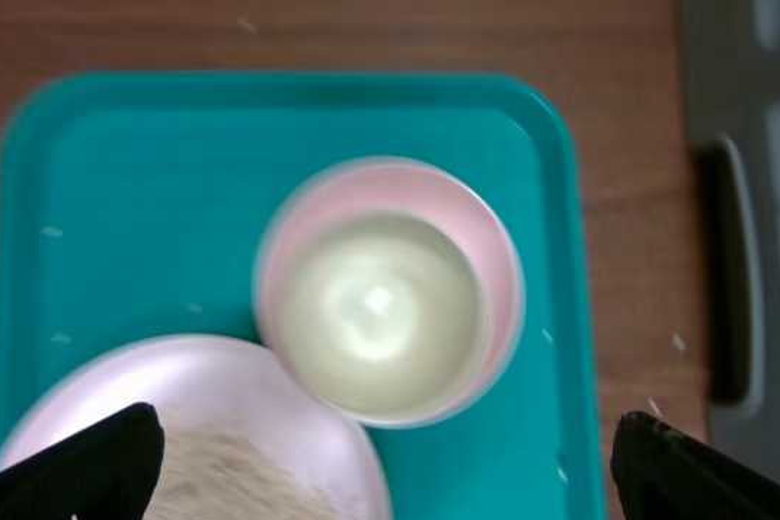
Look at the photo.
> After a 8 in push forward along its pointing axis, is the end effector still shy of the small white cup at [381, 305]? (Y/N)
N.
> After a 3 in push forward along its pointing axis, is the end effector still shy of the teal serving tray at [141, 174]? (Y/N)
Y.
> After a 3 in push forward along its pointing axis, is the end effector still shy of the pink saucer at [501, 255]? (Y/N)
Y.
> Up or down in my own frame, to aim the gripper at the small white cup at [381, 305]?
Down.
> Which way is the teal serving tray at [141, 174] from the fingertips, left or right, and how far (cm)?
Left 13.5 cm.
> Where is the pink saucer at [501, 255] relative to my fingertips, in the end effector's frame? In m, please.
Right 0.052 m / down 0.022 m / forward 0.130 m.
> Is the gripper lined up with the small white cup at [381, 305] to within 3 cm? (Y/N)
N.
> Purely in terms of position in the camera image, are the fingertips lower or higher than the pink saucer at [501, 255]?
Lower.
